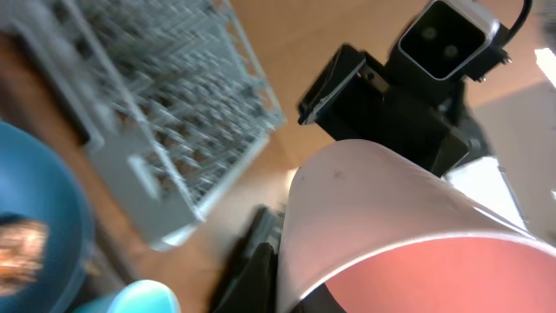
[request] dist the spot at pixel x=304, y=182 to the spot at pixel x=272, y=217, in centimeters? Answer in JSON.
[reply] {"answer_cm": 61.3}
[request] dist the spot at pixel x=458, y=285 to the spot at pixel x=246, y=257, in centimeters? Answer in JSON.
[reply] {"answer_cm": 50.0}
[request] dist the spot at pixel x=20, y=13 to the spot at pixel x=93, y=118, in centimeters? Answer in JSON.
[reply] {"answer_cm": 12.6}
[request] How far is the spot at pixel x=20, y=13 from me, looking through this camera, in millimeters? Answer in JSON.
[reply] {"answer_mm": 300}
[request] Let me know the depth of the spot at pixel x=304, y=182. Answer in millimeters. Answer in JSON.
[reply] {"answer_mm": 111}
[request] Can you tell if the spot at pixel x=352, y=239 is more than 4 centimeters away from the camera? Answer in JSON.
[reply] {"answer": true}
